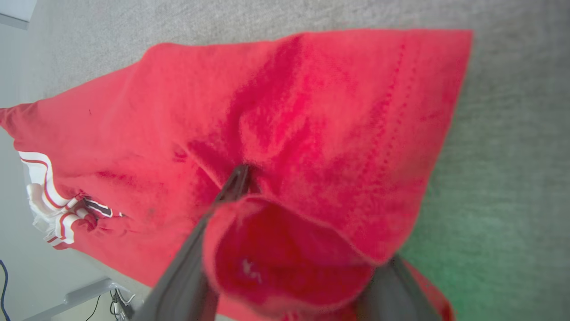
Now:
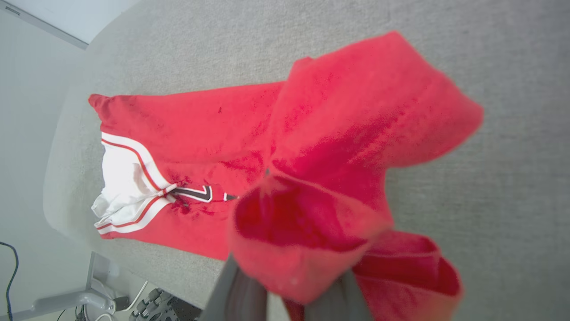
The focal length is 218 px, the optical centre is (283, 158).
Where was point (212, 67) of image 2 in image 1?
[126, 21]
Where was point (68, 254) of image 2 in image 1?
hidden
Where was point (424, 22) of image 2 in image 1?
out of view
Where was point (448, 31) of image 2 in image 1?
out of view
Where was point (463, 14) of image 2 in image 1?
out of view
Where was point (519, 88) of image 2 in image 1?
out of view
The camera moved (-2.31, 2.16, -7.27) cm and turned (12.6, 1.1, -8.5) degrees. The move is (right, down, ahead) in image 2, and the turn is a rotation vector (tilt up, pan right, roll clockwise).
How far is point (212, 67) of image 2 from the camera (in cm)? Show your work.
Same point in image 1: (126, 21)
Lens distortion: small
Corrected for the turn = (126, 21) rotated by (-12.6, -1.1, 8.5) degrees = (154, 60)
Parallax in x = 154 - 212 = -58 px
Pixels from centre = 154 - 283 = -129 px
Depth = (focal length * move right - pixels from centre * move ahead) / parallax = (218 * (-2.31) - (-129) * (-7.27)) / (-58) = (-503.58 - 937.83) / (-58) = -1441.41 / (-58) = 24.9 cm
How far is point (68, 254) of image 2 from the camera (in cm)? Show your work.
Same point in image 1: hidden, so can't triangulate
Estimated depth ~ 77.1 cm
